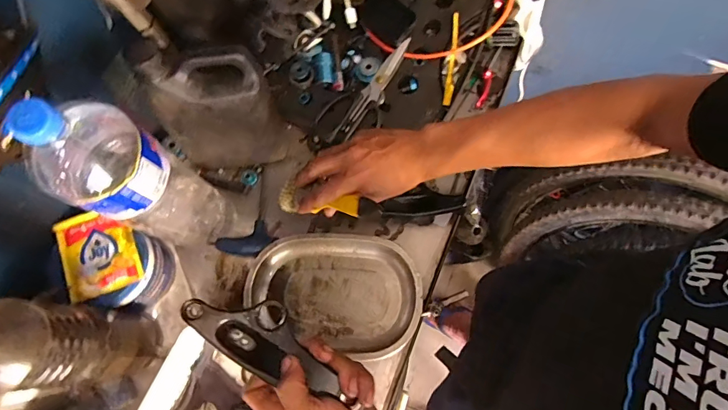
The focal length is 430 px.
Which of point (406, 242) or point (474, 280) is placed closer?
point (406, 242)

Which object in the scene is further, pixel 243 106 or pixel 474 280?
pixel 474 280

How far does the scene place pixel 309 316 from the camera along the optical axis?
0.566 metres

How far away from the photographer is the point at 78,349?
0.416 metres

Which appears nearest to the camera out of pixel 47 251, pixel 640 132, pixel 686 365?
pixel 686 365

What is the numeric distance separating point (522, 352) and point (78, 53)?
56.5 cm

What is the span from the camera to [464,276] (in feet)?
4.664

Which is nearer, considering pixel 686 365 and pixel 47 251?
pixel 686 365

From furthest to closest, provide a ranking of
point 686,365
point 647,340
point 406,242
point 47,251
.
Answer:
1. point 406,242
2. point 47,251
3. point 647,340
4. point 686,365

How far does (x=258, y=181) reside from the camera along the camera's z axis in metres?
0.636

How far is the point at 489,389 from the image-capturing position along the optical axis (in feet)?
1.571

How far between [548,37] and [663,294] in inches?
26.68

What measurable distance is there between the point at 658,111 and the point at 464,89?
0.999 ft

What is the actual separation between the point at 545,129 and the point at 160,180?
0.375 m

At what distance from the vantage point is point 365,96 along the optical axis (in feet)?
1.903

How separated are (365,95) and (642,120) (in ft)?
1.077

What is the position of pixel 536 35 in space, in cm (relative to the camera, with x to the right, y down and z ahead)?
(26.4, -25.8, 64.8)

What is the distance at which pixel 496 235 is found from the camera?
1.223 metres

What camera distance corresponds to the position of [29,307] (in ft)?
1.208

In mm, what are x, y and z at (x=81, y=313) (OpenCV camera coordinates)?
(-272, 105, 430)

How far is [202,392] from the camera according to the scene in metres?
0.538

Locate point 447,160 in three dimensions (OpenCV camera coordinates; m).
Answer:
(0.090, -0.048, 0.459)

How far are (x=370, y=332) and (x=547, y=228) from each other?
0.619 meters
